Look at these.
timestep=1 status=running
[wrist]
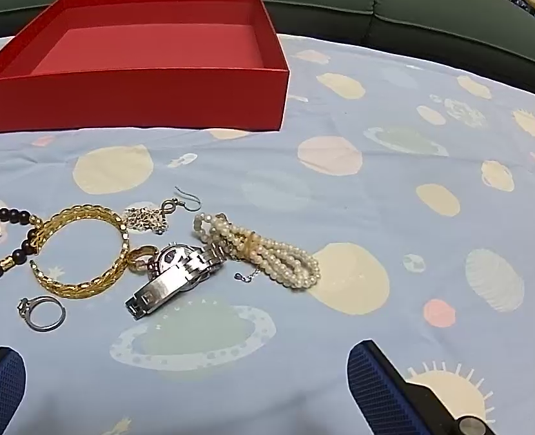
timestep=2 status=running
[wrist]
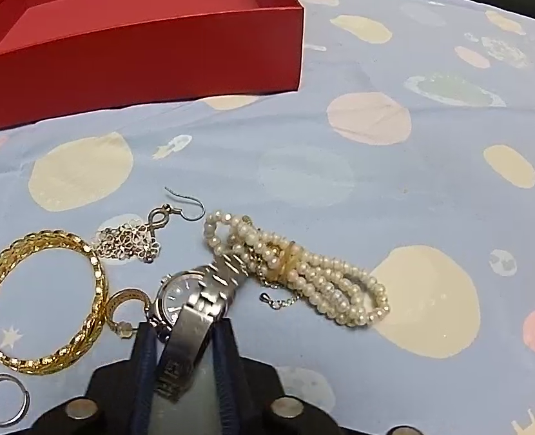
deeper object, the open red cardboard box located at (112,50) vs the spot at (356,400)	open red cardboard box located at (112,50)
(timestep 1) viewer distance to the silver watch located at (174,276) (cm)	17.9
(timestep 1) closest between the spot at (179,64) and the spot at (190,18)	spot at (179,64)
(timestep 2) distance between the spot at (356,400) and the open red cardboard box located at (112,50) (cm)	18.5
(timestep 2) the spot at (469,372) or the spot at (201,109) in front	spot at (469,372)
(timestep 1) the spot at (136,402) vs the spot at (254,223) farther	spot at (254,223)
